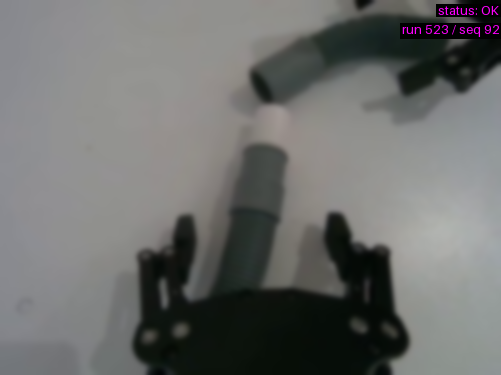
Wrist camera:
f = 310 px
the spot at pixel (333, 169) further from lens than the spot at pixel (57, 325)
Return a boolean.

true

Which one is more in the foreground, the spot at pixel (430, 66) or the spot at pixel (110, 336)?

the spot at pixel (110, 336)

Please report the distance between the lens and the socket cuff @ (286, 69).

0.18 m

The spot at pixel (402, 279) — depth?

0.16 m

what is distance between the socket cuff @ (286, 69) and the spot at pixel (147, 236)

0.12 m

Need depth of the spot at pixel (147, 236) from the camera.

0.16 m

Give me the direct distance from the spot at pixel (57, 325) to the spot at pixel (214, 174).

0.11 m

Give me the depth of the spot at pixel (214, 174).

0.18 m

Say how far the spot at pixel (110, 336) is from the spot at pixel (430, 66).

0.22 m

